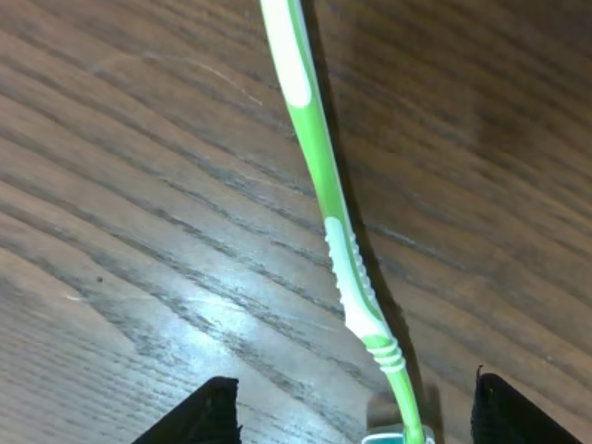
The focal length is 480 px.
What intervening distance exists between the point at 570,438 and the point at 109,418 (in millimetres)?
150

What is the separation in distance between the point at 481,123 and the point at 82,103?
0.12 m

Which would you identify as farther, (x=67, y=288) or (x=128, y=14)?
(x=67, y=288)

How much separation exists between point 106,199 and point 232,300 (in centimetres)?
4.9

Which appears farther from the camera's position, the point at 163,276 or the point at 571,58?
the point at 163,276

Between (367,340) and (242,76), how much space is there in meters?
0.08

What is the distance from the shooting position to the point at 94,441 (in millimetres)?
172

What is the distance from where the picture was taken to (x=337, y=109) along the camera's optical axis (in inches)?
5.43

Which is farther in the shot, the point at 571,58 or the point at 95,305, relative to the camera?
the point at 95,305

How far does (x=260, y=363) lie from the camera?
0.16 m

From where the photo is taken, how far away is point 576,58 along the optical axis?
0.416 ft

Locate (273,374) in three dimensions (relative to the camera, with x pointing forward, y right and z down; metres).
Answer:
(0.158, -0.007, 0.050)

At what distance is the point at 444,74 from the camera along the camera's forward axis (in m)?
0.13

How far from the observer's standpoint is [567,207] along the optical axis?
135 mm

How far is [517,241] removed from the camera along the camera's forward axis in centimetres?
13.9

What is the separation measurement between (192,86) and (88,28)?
0.03 meters

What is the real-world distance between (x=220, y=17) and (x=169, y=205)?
0.184ft

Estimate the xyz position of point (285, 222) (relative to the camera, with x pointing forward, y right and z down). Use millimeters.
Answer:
(147, -3, 0)

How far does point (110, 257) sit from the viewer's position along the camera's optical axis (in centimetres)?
15.6

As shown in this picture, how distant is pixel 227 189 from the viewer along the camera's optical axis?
147 mm

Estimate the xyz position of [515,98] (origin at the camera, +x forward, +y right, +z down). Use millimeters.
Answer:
(131, 62, -35)
